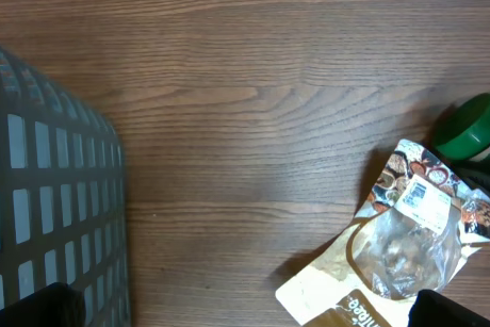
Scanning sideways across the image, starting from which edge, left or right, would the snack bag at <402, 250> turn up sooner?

right

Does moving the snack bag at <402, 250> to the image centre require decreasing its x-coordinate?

yes

